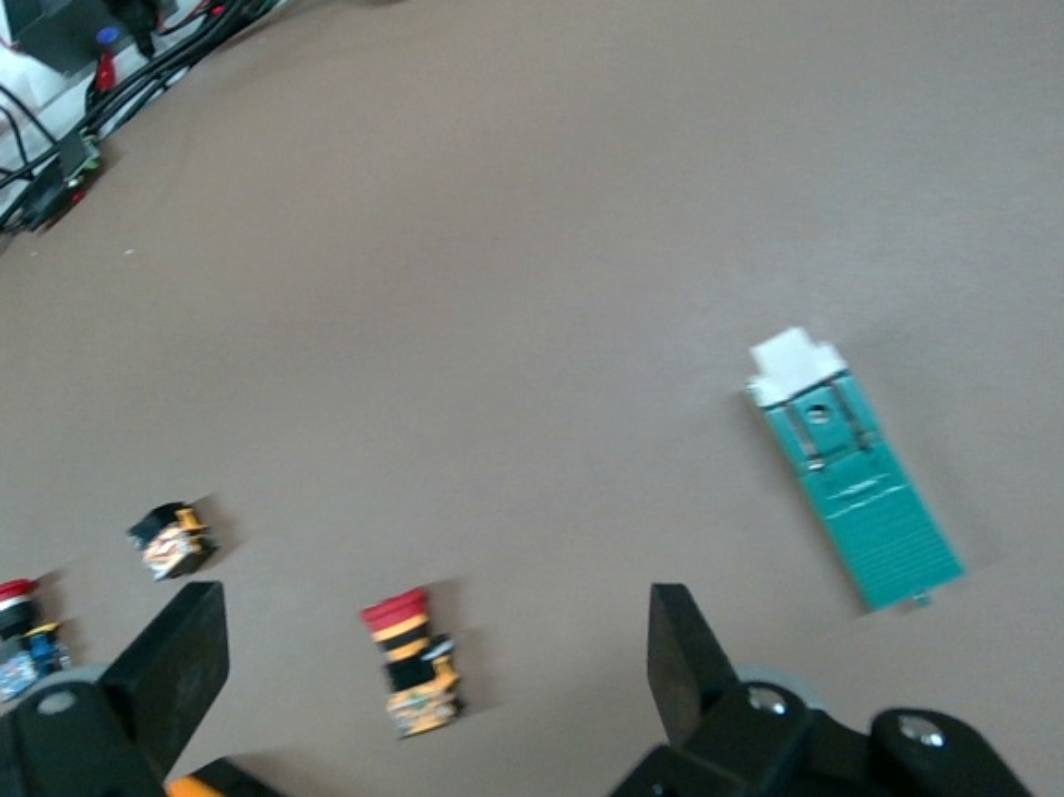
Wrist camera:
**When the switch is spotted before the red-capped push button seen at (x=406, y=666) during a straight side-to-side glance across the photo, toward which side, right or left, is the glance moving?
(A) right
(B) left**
(B)

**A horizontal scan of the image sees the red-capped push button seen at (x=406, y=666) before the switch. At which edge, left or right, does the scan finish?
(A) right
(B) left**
(A)

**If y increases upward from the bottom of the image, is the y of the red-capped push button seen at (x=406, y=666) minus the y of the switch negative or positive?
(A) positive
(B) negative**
(B)

